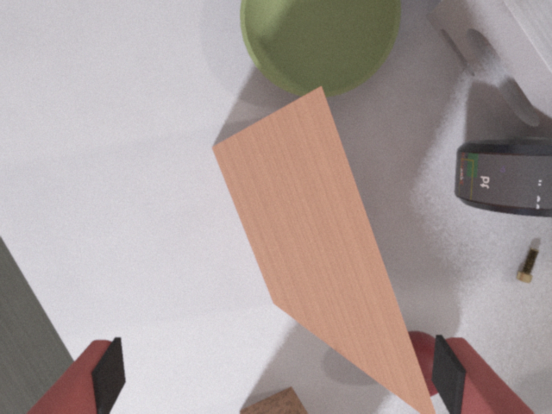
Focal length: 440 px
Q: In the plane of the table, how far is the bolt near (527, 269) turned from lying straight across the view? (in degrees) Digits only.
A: 76
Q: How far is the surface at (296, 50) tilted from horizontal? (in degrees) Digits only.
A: 1
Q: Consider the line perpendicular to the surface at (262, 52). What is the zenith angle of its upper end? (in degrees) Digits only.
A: 52
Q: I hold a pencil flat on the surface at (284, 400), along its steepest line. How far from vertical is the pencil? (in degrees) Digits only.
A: 0
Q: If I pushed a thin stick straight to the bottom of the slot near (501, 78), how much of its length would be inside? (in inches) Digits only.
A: 0.3
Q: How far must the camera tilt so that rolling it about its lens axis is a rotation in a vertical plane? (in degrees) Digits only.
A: 78
